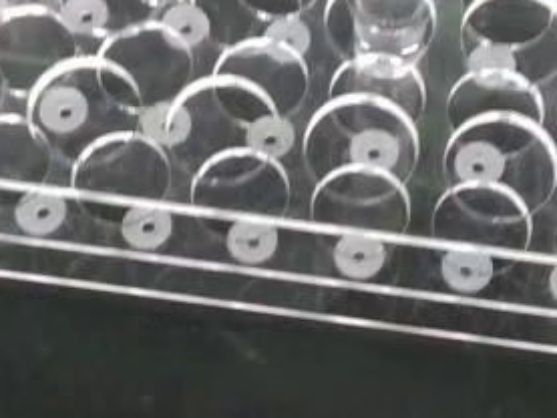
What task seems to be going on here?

Clear tubes or vessels seem to be being put into or taken out of a clear rack.

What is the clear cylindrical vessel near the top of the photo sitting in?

a hole in the clear rack

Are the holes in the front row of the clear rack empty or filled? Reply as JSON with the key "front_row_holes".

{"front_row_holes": "empty"}

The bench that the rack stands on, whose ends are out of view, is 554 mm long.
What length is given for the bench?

554 mm

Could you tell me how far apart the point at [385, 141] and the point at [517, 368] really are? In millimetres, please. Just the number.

60

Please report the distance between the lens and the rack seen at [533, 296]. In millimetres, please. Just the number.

269

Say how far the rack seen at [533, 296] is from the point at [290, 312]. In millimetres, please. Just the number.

54

